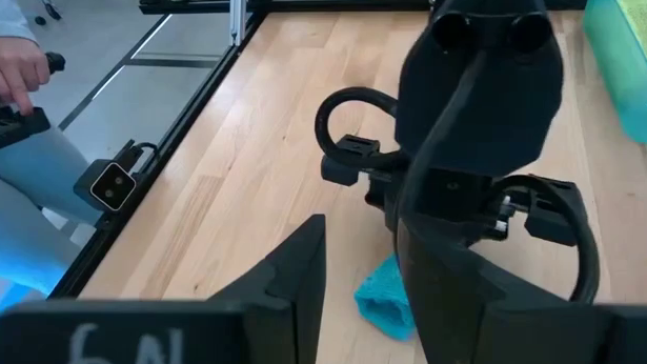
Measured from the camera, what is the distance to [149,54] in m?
2.218

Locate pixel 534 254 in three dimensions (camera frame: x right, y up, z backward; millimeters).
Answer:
(186, -63, -299)

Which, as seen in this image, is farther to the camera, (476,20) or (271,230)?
(271,230)

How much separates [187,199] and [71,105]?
2.152 meters

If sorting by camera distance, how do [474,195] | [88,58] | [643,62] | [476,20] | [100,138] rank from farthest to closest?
[88,58] → [100,138] → [643,62] → [474,195] → [476,20]

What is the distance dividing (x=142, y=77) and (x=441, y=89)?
2.311m

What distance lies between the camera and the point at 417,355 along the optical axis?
26.6 cm

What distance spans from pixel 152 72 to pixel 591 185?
7.501 ft

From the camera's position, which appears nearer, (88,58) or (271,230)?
(271,230)

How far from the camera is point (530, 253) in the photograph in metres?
0.300

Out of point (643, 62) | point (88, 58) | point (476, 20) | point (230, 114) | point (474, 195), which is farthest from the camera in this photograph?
point (88, 58)

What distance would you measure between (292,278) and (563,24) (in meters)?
0.588

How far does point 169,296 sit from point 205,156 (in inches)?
6.92

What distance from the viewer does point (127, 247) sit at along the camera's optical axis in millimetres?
365

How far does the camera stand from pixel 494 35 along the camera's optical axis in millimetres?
132

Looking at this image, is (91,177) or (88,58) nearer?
(91,177)

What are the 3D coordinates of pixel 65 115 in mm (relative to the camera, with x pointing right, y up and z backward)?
(-1496, 388, -1963)

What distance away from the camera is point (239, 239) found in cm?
35.0

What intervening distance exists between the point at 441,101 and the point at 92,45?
2993mm

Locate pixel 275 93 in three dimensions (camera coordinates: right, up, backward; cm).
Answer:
(-6.9, 12.6, -48.5)

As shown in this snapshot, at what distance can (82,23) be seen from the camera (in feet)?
8.774

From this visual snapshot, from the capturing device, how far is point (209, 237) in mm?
358

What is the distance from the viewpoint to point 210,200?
38.6 centimetres
